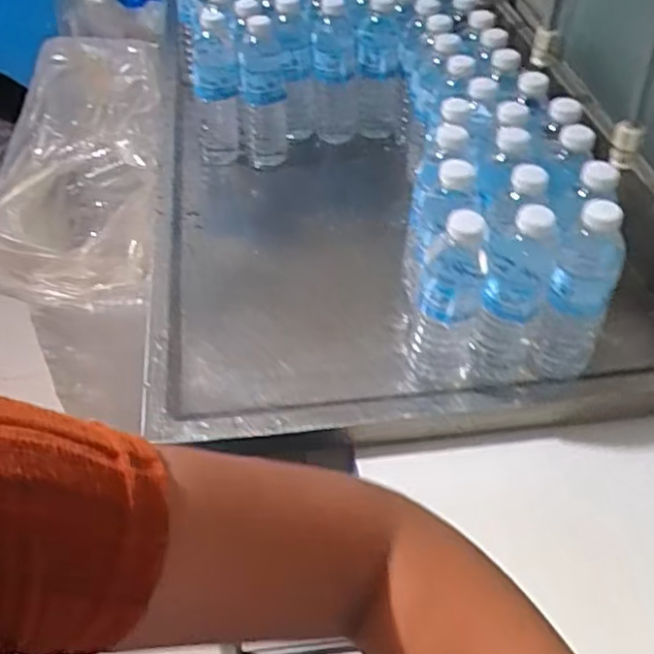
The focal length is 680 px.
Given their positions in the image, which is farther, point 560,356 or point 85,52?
point 85,52

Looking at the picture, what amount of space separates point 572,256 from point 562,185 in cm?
7.9

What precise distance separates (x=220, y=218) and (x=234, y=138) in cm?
12.9

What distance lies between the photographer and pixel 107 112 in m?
1.356

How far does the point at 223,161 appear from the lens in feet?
3.508

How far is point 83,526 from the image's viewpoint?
0.225 metres

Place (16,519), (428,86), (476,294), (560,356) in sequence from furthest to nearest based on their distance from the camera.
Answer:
(428,86) > (560,356) > (476,294) > (16,519)

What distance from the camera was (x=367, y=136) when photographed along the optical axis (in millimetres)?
1106

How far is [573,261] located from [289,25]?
23.94 inches

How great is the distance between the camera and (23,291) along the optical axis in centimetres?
120.6

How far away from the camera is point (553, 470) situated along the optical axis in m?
0.710

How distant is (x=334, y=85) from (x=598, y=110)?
1.257ft

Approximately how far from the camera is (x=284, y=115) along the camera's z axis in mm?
1059

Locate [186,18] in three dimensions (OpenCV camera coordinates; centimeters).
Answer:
(-23.5, -51.7, 114.4)

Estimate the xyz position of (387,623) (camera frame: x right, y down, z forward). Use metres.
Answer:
(0.027, 0.131, 0.302)

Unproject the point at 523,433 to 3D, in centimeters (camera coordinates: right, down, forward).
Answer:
(21.0, 11.3, 72.8)

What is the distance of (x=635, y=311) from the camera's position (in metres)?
0.832

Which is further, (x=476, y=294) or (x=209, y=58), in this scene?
(x=209, y=58)

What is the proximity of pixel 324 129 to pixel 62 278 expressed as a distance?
51.4 centimetres

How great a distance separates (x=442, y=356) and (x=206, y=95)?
564 mm

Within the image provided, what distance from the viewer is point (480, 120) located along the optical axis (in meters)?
0.826

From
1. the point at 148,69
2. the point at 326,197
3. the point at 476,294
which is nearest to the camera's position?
the point at 476,294

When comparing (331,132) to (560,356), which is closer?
(560,356)
